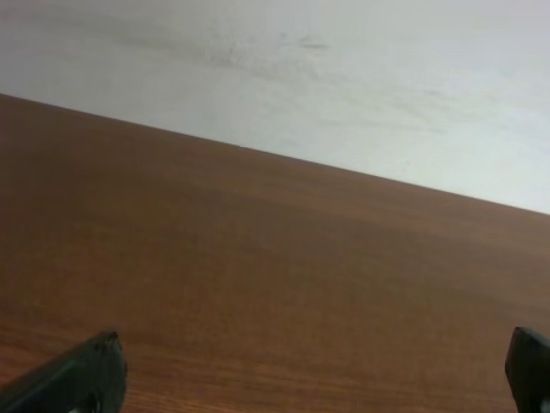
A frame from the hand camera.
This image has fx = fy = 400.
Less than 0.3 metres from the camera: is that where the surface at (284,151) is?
No.
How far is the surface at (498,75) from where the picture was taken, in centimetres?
About 53 centimetres.
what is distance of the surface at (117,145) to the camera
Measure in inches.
About 23 inches.
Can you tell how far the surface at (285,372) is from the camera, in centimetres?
About 29 centimetres.
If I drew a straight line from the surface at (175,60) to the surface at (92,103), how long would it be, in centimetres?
About 16 centimetres.
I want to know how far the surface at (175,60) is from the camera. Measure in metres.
About 0.60 metres.
